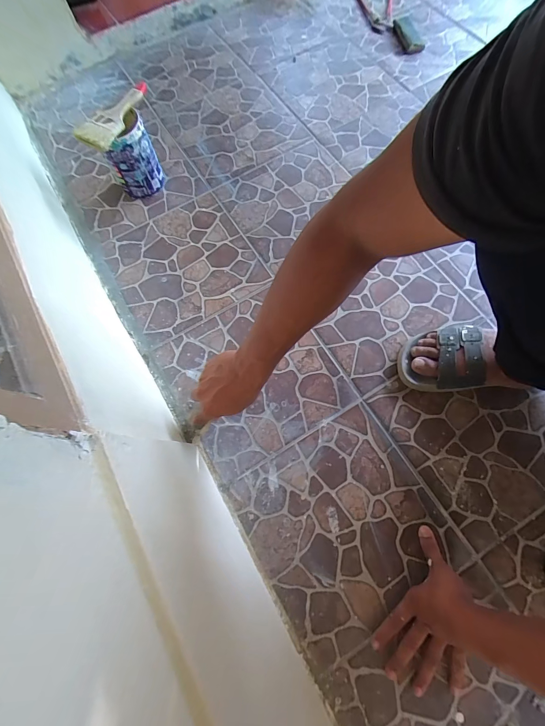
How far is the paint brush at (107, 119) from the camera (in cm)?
61.4
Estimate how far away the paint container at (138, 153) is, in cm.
67.9
